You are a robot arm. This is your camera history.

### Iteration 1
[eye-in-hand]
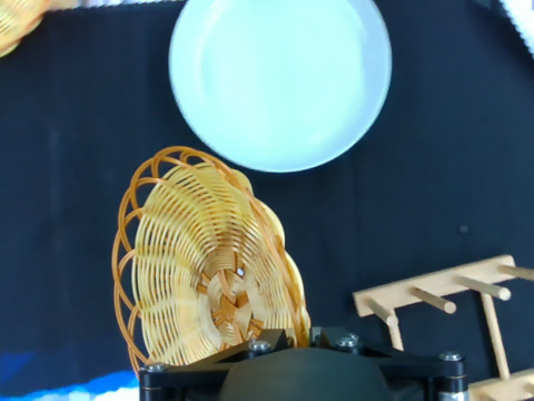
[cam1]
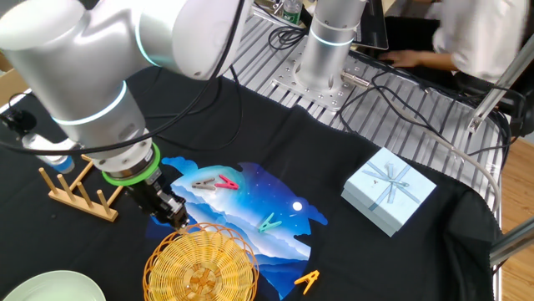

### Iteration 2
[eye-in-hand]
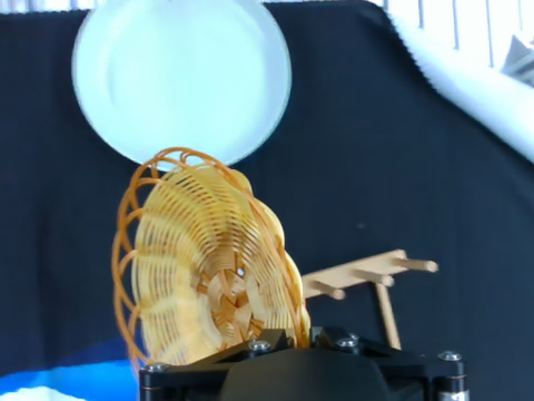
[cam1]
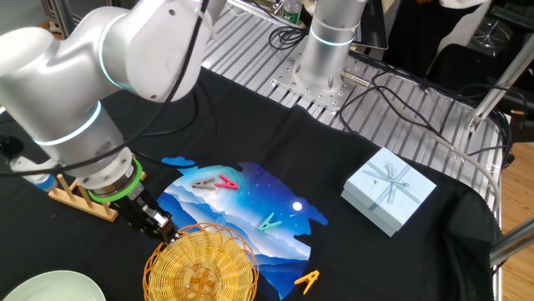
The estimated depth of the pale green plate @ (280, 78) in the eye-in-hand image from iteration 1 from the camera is nineteen inches.
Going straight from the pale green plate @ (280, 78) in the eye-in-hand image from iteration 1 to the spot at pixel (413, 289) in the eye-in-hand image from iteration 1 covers nine inches.
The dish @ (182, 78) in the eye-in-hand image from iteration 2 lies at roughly twenty inches from the camera.
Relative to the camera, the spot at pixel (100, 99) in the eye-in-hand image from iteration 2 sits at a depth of nineteen inches.
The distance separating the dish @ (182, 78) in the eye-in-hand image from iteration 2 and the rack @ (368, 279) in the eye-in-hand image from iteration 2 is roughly ten inches.
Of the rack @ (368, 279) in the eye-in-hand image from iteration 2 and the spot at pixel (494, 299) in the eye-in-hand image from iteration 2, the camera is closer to the rack @ (368, 279) in the eye-in-hand image from iteration 2.
